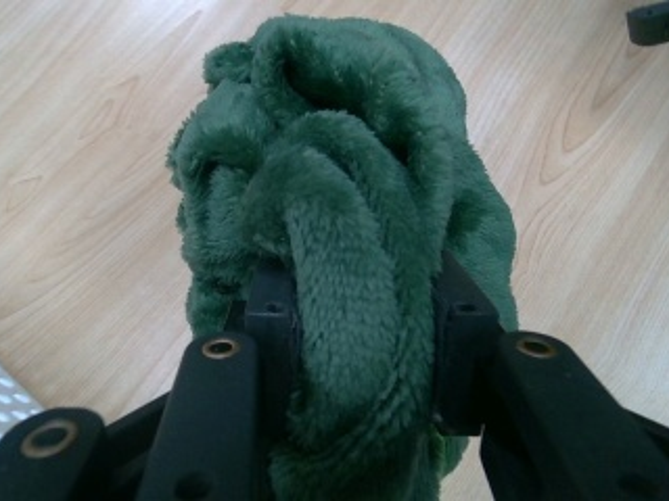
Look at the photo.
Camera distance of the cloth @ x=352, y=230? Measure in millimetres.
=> Around 75 millimetres.
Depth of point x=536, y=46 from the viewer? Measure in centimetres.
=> Around 32.1 centimetres.
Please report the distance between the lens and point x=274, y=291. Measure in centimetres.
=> Around 7.9 centimetres.
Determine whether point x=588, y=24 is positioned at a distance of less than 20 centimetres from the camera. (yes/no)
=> No.
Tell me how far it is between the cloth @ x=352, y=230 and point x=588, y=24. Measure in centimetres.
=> Around 34.2 centimetres.
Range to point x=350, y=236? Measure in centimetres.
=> Around 7.5 centimetres.
